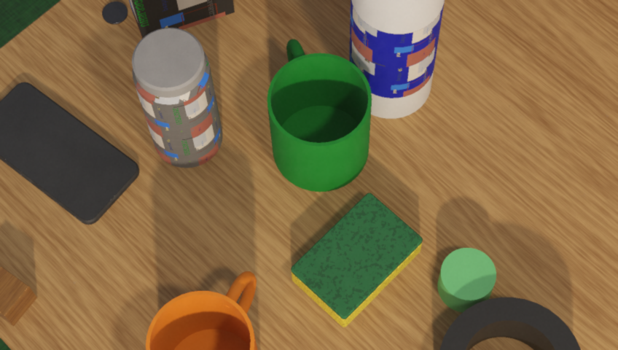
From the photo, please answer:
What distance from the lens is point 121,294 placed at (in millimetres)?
1028

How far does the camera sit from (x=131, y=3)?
1085 millimetres

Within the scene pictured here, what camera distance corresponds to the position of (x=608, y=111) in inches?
42.90

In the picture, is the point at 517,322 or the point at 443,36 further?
the point at 443,36

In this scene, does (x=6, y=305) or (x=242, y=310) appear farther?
(x=6, y=305)

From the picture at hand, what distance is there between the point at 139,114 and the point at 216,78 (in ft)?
0.26

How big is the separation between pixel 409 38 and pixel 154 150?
266 millimetres

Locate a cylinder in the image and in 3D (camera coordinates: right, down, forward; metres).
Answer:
(466,278), at (0.130, 0.086, 0.992)

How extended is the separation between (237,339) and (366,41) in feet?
0.89

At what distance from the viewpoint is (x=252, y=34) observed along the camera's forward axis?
3.706 ft

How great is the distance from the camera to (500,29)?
1126mm

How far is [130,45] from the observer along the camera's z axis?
3.699 feet

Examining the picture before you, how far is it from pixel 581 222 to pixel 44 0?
1.46 meters

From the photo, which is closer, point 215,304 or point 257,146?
point 215,304

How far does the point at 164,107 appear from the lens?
3.154ft

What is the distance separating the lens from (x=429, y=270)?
1031 millimetres

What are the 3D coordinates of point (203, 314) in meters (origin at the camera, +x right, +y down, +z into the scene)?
(-0.085, 0.113, 0.972)

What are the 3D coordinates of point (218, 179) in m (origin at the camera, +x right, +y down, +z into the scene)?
(-0.081, 0.004, 1.070)

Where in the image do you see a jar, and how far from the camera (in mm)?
(178, 97), 955 mm
